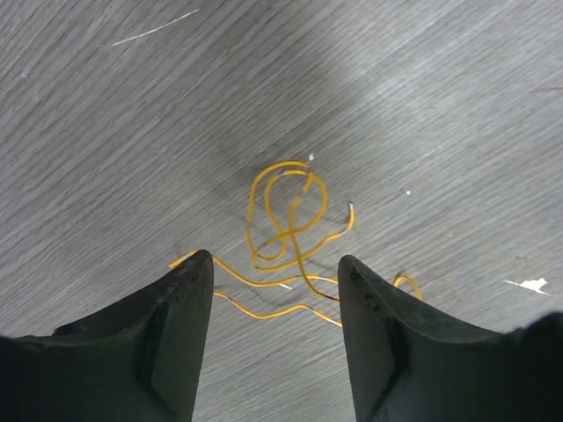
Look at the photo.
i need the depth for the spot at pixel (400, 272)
Its depth is about 7.3 in.
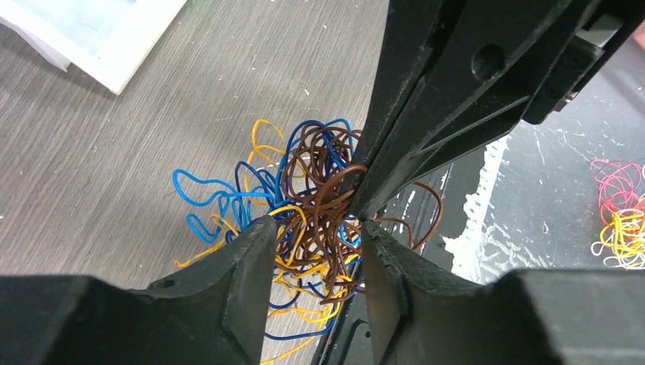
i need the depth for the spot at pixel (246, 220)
Its depth is about 12.1 in.
